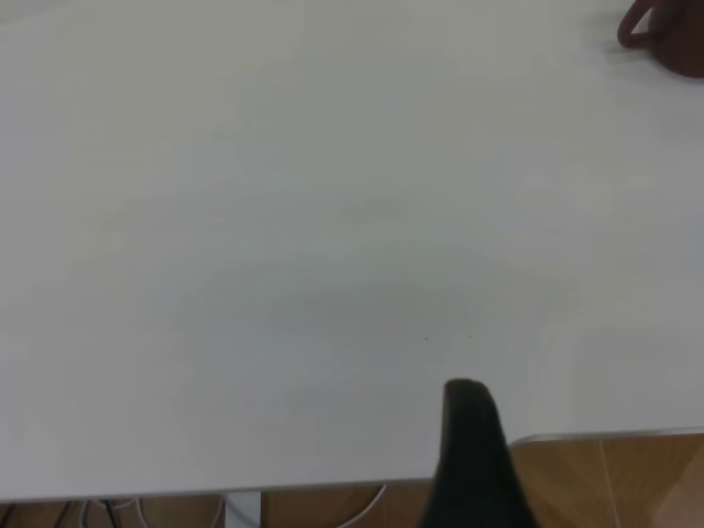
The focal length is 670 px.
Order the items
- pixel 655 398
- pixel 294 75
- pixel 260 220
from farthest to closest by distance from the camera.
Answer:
1. pixel 294 75
2. pixel 260 220
3. pixel 655 398

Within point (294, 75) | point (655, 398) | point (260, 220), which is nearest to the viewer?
point (655, 398)

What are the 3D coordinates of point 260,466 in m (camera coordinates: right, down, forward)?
(-0.065, 0.128, 0.444)

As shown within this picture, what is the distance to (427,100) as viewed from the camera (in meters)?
0.573

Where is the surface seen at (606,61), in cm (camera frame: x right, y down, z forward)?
(21.5, -18.4, 59.1)

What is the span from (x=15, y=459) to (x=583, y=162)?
46.8 centimetres

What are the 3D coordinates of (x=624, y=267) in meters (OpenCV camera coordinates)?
(0.196, -0.003, 0.504)

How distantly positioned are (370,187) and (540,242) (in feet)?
0.454

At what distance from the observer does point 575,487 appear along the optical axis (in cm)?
123.4

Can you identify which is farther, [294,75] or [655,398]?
[294,75]

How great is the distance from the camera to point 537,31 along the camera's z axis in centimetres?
60.6

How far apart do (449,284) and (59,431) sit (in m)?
0.287

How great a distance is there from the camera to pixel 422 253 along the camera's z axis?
509 mm

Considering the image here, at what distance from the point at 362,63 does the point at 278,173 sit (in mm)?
133

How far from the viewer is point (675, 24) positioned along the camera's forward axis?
21.87 inches

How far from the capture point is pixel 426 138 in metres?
0.556

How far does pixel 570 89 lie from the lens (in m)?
0.577

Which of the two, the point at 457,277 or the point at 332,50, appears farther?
the point at 332,50

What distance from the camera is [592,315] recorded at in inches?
19.20

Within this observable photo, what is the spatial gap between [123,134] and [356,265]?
226 mm

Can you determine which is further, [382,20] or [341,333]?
[382,20]

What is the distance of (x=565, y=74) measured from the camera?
585mm

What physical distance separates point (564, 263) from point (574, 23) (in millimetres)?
244
